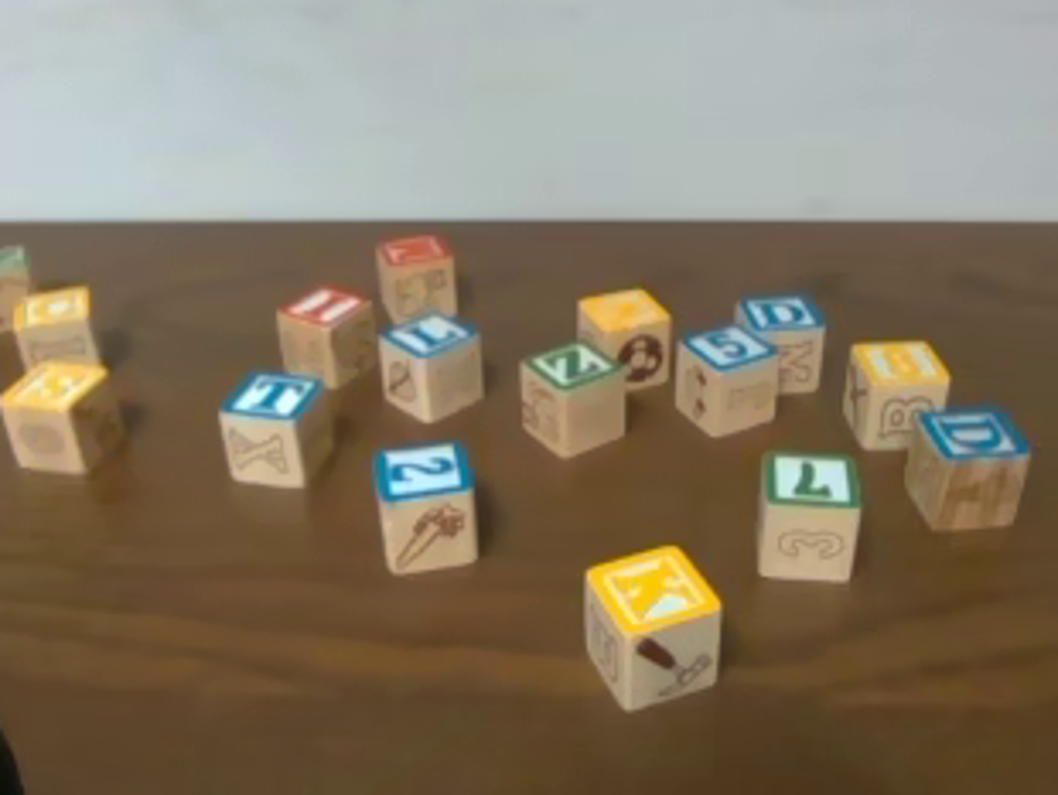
### Tap the yellow-faced cube at pixel (899, 377) on its right side, camera view. Does the yellow-faced cube at pixel (899, 377) end up closer or farther, relative to the wooden cube at pixel (650, 595)?
Closer

### If sunlight bounced off a mirror at the yellow-faced cube at pixel (899, 377) and landed on the wooden cube at pixel (650, 595), which way in the frame would the reflected light travel, right or left?
Left

